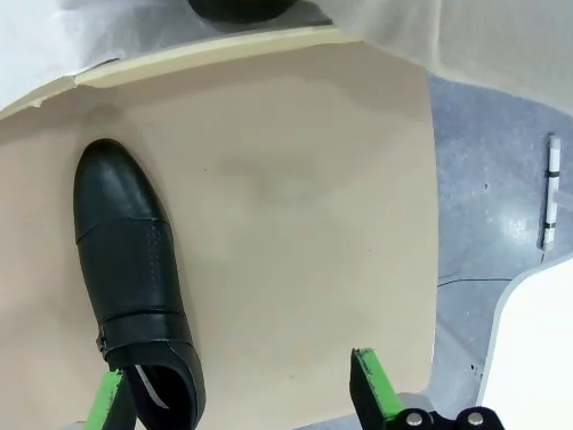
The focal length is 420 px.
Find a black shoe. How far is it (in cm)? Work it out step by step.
Pixel: (120, 219)
Edge pixels: (92, 303), (178, 284)
Apparent span = sqrt((178 - 92)^2 + (303 - 284)^2) = 88 px
True span: about 7.4 cm
Depth = focal length * true span / apparent span = 420 * 7.4 / 88 = 35.3 cm
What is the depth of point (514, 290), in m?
0.379
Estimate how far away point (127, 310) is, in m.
0.318
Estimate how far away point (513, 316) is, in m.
0.390
